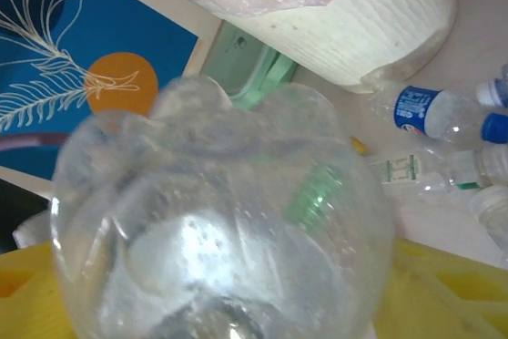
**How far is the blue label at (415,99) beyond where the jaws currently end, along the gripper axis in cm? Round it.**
32 cm.

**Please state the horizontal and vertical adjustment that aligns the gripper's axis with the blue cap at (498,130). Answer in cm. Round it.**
Right: 27 cm / down: 10 cm.

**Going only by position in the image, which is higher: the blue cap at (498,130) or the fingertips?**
The blue cap at (498,130).

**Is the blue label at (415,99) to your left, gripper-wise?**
No.

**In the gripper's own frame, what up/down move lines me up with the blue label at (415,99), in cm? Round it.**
Down: 9 cm.

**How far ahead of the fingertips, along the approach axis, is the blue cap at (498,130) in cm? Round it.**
25 cm.

